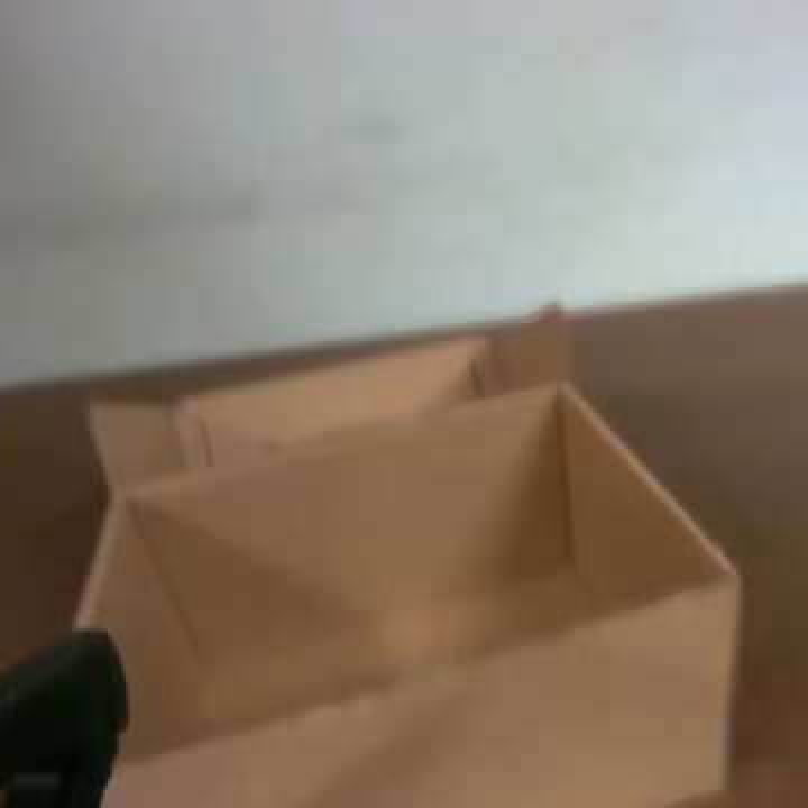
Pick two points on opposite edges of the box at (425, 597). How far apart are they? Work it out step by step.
Real span ≈ 19.8 cm
Endpoints: (84, 597), (737, 597)
Span in the image = 737 - 84 = 653 px
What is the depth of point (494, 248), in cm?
60.5
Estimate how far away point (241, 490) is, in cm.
30.0
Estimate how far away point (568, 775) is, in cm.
22.6
